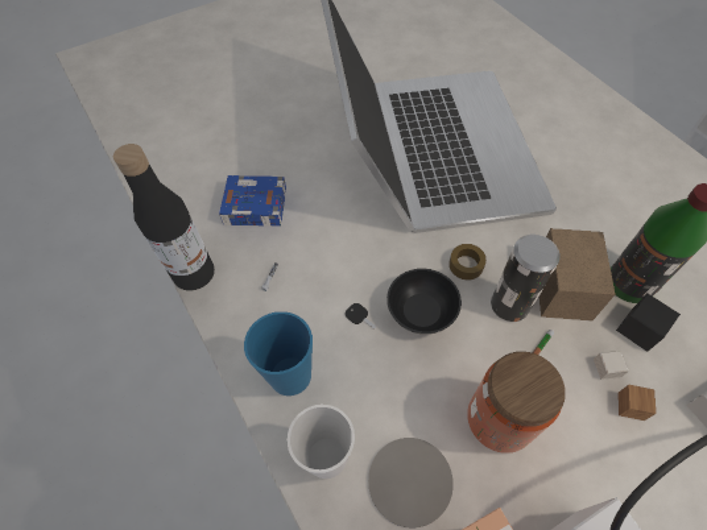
Looking through the camera, the block near <637, 402> is about 58 cm away.
The z-distance from the camera to the bottle near <665, 244> is 58 cm.
The 3D distance between the box near <578, 277> and the coaster near <410, 483> comes to 32 cm.
